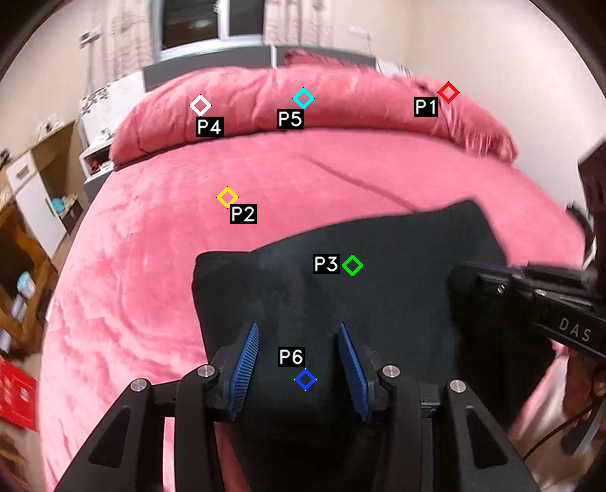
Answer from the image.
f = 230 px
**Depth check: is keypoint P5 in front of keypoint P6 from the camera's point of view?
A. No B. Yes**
A

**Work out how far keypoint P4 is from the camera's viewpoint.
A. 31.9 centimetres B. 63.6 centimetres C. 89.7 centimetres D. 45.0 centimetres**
D

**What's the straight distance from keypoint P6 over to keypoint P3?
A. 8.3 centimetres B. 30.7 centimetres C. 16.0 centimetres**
A

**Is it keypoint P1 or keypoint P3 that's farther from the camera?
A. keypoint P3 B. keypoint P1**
B

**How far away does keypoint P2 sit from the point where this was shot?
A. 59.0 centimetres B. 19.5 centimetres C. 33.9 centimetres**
C

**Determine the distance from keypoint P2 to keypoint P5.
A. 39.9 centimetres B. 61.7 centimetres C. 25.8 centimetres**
A

